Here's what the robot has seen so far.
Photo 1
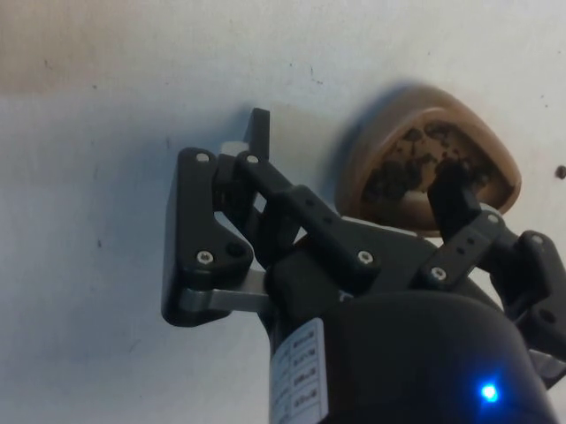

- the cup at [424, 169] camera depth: 272 millimetres
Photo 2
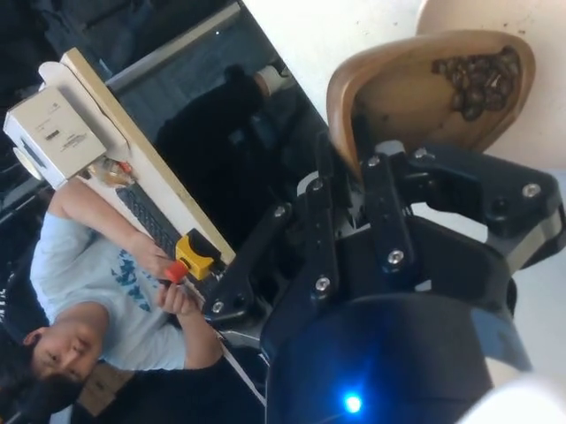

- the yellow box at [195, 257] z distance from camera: 1040 millimetres
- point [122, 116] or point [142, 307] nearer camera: Point [122, 116]
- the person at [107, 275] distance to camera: 1512 millimetres
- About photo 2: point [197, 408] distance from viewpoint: 2296 millimetres
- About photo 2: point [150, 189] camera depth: 1100 millimetres
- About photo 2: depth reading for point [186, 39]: 1351 millimetres
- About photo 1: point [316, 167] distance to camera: 269 millimetres
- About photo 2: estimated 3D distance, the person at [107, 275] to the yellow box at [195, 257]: 578 millimetres
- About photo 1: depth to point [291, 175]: 270 millimetres
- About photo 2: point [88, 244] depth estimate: 1488 millimetres
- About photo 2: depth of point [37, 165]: 1019 millimetres
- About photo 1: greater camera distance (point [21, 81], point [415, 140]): Point [415, 140]
